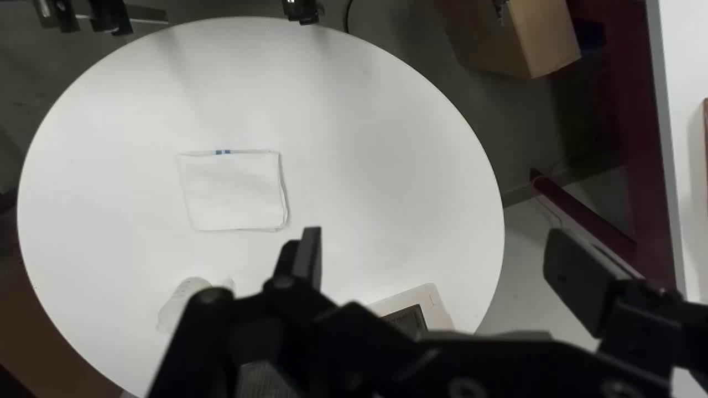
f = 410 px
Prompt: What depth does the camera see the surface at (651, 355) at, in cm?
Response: 8.4

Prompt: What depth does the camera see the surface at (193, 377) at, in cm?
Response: 8.1

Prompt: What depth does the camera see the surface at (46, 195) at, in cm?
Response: 70.5

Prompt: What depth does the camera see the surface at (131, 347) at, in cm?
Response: 85.6

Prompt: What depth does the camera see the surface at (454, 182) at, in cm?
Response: 72.5

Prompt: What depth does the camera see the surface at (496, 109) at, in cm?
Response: 140.0

